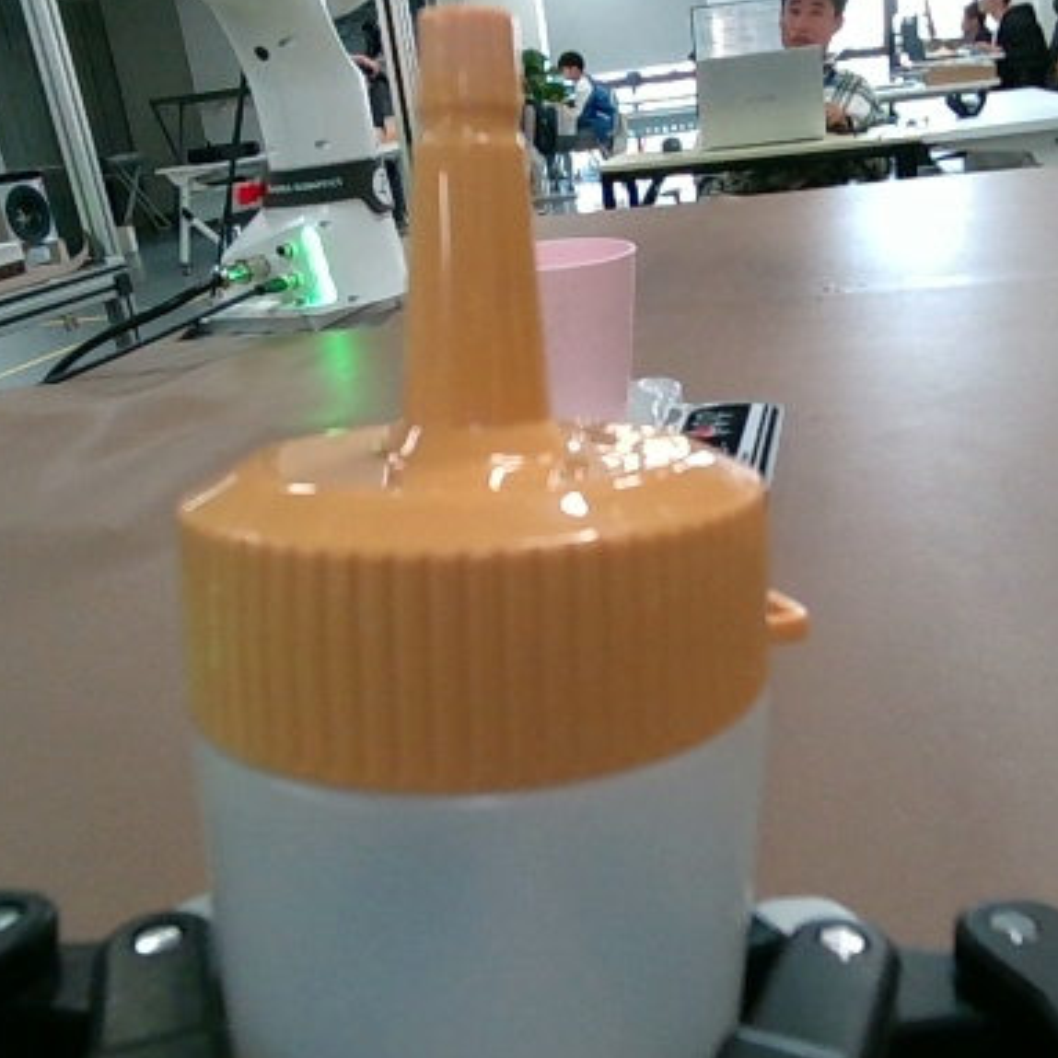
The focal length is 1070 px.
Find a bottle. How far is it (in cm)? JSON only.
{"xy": [470, 697], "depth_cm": 7.9}
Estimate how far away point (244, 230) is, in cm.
108.5
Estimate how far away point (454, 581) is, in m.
0.079
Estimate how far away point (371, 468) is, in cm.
9.1
